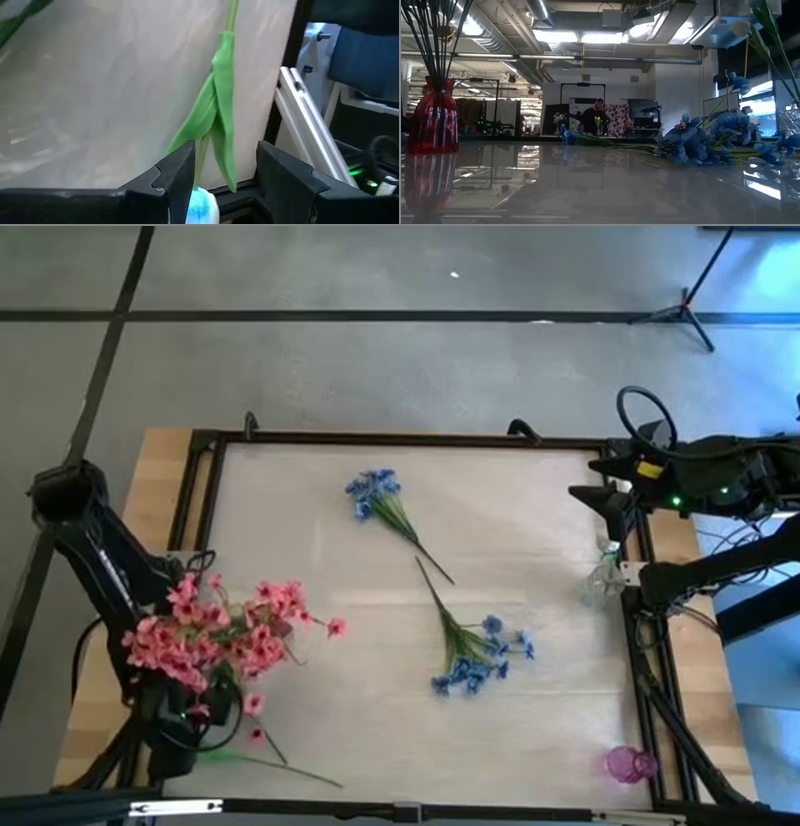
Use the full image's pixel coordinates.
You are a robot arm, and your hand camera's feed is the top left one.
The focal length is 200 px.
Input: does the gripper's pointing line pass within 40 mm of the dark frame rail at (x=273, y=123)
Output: no
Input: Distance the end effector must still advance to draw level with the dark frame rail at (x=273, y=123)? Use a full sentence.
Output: To be level with the dark frame rail at (x=273, y=123), the gripper must still advance 8.2 cm.
